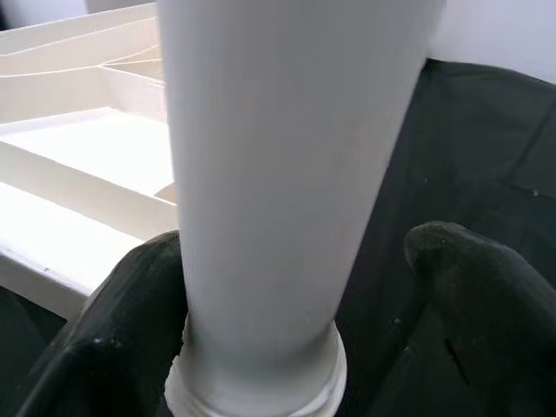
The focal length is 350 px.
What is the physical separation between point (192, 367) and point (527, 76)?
49.7 cm

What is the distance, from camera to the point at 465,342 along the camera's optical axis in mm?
70

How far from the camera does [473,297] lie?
0.07 m

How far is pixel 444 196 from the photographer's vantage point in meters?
0.24

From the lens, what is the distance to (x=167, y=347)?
0.217 feet

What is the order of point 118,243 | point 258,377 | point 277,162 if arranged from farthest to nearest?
point 118,243
point 258,377
point 277,162

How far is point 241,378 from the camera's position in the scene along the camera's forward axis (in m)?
0.07

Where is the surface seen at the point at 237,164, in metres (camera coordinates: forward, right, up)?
(0.052, -0.006, 0.006)

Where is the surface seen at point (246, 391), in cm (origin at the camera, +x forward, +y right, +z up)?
(7.4, -0.7, -3.9)

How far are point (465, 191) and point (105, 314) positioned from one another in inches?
9.88

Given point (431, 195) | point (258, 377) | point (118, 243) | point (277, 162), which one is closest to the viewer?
point (277, 162)

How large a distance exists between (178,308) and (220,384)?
0.068ft

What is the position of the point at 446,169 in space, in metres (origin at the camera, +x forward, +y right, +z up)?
(0.269, 0.129, 0.027)

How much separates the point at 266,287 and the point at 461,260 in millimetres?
45

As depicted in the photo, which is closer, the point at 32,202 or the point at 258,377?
the point at 258,377

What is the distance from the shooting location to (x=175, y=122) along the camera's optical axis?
56 mm

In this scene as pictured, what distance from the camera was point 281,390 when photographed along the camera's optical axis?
0.08 m

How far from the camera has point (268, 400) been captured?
0.07 metres

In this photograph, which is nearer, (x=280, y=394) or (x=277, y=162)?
(x=277, y=162)

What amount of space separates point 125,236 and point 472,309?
4.71 inches

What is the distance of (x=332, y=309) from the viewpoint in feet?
0.25
